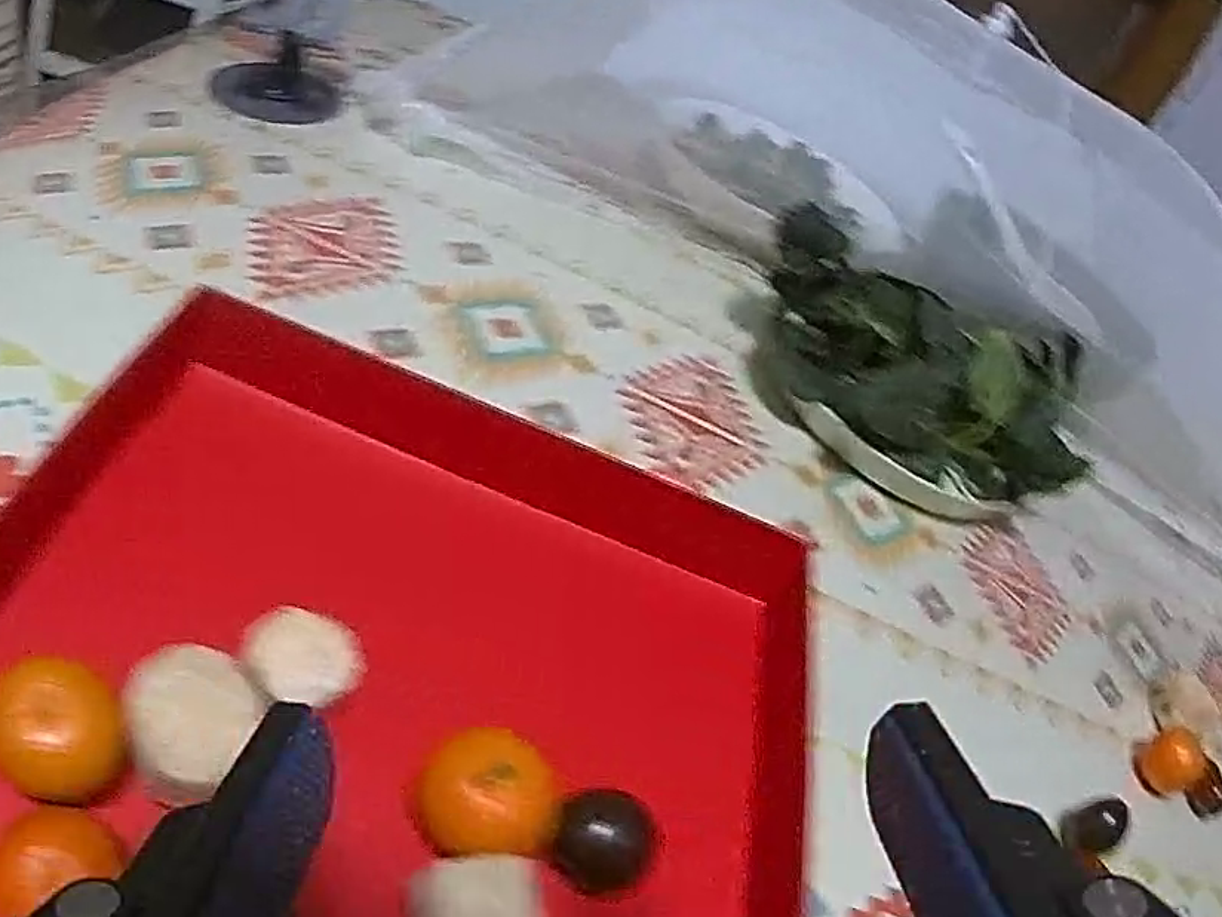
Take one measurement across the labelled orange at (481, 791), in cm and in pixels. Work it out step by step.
Physical size ~ 3.6 cm
Edges: (415, 791), (559, 791)
Size in pixels = 559 - 415 = 144 px
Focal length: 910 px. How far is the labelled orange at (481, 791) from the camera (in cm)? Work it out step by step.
Distance = focal length * physical size / size in pixels = 910 * 3.6 / 144 = 22.8 cm
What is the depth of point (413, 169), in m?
0.47
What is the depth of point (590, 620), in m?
0.30
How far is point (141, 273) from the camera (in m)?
0.33
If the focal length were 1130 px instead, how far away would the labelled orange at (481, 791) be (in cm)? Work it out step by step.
Distance = focal length * physical size / size in pixels = 1130 * 3.6 / 144 = 28.2 cm
